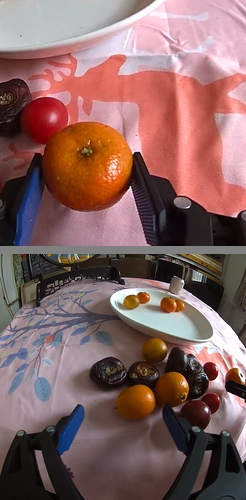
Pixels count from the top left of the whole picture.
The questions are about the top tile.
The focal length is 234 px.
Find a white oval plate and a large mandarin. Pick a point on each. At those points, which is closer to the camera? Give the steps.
White oval plate: pixel (141, 12), depth ≈ 16.9 cm
Large mandarin: pixel (87, 166), depth ≈ 9.8 cm
Depths: 9.8 < 16.9
Closer to the camera: large mandarin
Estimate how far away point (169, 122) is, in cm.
15.1
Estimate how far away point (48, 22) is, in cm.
23.0
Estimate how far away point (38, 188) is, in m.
0.10
